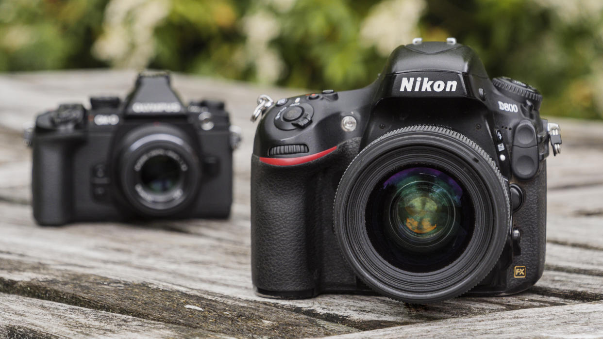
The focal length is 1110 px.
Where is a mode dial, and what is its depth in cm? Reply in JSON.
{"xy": [518, 91], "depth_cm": 55.6}
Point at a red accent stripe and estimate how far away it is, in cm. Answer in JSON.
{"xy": [296, 159], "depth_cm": 54.8}
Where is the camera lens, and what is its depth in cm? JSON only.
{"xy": [421, 214], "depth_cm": 53.0}
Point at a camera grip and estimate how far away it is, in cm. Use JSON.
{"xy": [279, 228], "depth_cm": 55.7}
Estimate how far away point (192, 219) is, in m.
0.74
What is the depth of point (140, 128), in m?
0.72
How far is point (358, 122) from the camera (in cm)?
55.3
